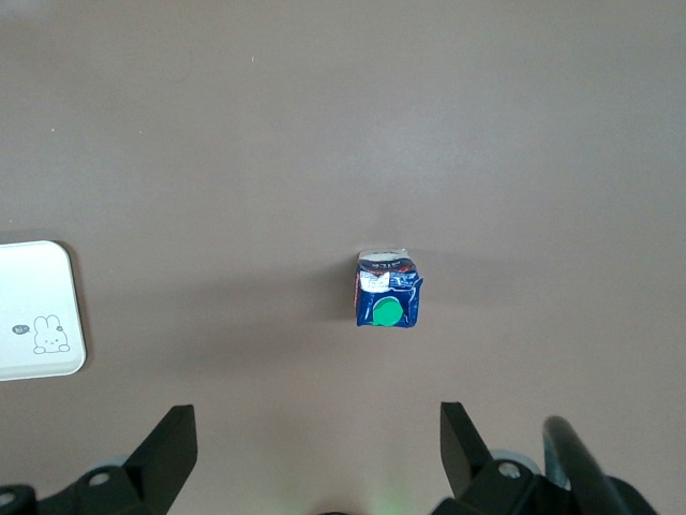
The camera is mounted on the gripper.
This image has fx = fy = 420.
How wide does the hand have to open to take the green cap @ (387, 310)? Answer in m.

0.032m

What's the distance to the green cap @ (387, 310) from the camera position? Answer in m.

0.459m

